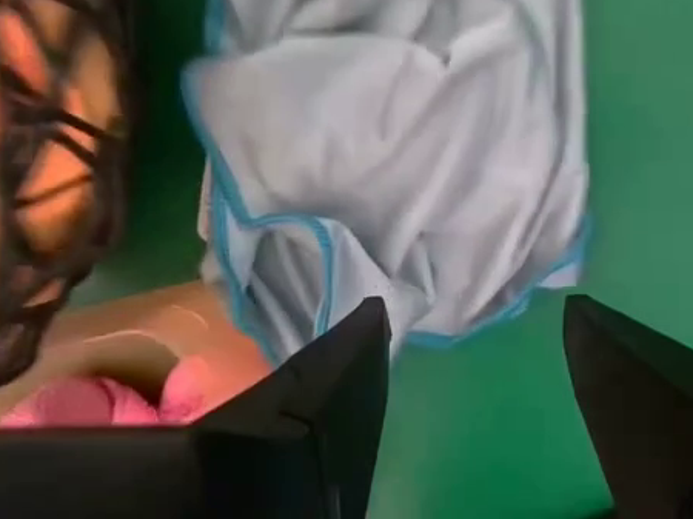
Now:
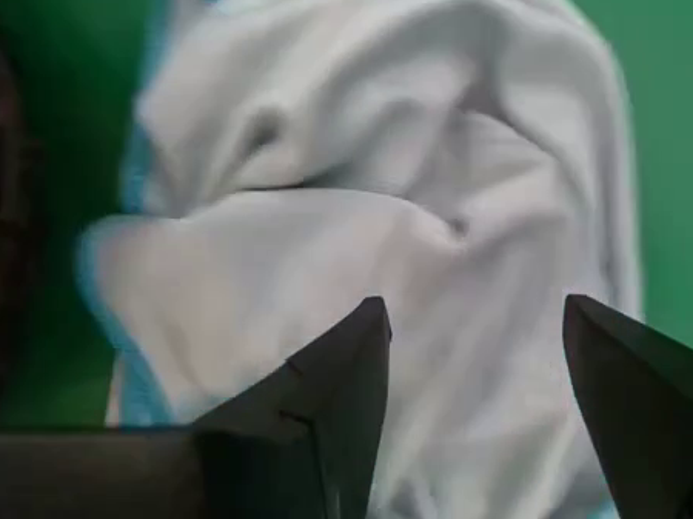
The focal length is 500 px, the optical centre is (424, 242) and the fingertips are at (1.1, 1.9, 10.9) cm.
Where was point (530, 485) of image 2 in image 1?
[493, 266]
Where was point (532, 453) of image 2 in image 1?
[496, 241]
